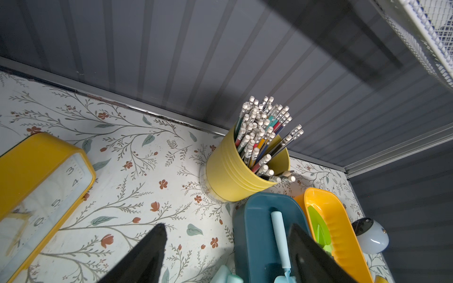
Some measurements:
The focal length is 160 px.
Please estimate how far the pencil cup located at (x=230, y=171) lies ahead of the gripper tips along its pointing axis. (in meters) Looks like 0.136 m.
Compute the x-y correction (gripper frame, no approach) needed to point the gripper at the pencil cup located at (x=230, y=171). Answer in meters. It's 0.006 m to the right and 0.061 m down.
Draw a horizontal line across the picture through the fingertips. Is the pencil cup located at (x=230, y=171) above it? Yes.
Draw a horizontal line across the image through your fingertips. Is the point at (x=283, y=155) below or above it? The point at (x=283, y=155) appears above the fingertips in the image.
